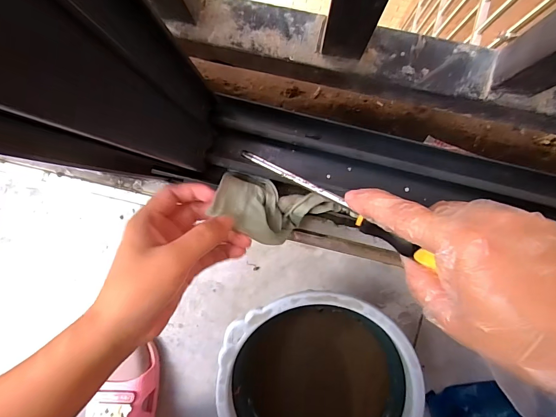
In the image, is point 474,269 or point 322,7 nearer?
point 474,269

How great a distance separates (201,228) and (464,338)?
0.169 m

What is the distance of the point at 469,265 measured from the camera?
165 mm

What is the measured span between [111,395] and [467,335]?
0.448 meters

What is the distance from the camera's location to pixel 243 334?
1.293ft

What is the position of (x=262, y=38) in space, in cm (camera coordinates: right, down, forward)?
(-1.2, -12.9, 26.4)

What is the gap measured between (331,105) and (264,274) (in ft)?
0.836

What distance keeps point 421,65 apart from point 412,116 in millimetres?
63

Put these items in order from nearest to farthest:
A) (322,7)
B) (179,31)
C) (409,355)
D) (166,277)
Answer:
(166,277), (179,31), (409,355), (322,7)

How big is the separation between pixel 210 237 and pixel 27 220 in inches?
15.88

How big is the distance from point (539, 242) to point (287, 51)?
20.4 cm

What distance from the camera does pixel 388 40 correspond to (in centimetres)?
25.9

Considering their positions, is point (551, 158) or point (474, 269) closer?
point (474, 269)

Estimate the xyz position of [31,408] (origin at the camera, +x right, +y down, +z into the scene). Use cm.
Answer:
(-14.8, 12.0, 20.8)

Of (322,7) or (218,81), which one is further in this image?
(322,7)

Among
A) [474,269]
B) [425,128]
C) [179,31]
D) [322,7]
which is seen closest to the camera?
[474,269]

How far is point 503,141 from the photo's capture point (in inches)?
12.79

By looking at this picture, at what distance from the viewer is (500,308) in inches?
6.22

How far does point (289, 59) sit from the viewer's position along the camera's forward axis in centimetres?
26.4

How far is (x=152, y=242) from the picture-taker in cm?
24.1

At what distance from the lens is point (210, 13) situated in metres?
0.265

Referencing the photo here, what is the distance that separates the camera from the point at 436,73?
0.257 m

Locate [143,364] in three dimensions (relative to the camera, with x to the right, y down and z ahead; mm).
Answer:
(-182, 210, 467)
